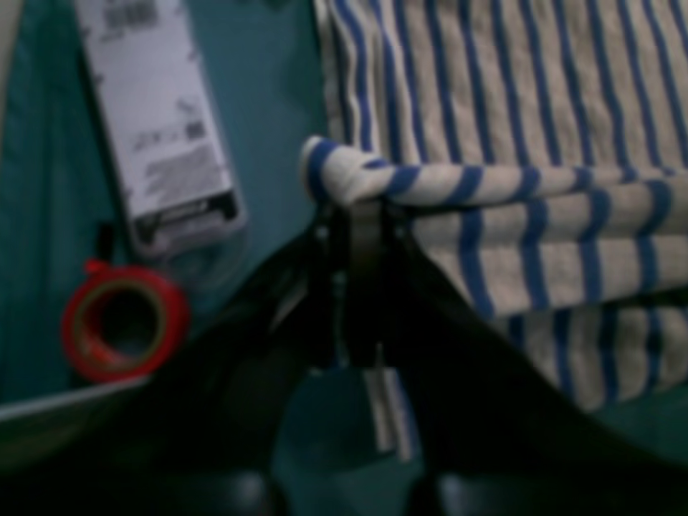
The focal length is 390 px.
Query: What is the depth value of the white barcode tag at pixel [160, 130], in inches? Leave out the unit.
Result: 7.0
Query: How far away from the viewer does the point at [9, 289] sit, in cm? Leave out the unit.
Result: 18.5
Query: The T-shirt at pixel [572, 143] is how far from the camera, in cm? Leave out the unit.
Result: 19.7
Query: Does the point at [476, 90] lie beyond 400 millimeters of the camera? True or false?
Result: false
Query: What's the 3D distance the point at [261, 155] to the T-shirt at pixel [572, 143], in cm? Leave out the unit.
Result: 16.0
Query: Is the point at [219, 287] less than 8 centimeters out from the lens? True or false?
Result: false
